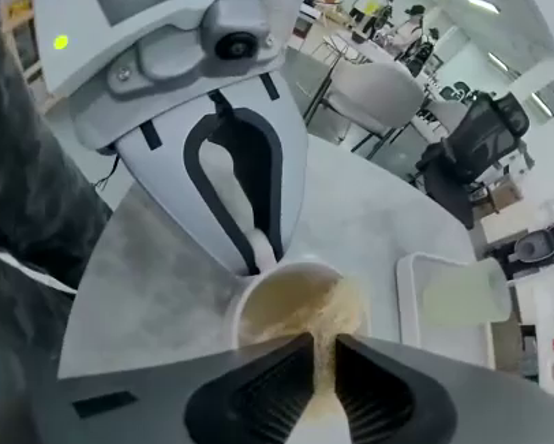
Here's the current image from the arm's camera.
How far would I have to move to get from the surface at (498,176) to the surface at (392,269) in a straight line in m? Approximately 3.25 m
Who is nearer to the camera, the surface at (506,223) or the surface at (433,273)? The surface at (433,273)
What is the direct line distance between the surface at (427,231) and the surface at (504,254) in m? Approximately 2.60 m
The surface at (429,107) is less than 0.91 m from camera, true? Reply YES or NO. NO
Depth of the surface at (392,269) from the viewer in m? Approximately 0.25 m
Is the surface at (498,176) nearer the camera than the surface at (504,254) is? Reply YES or NO. NO
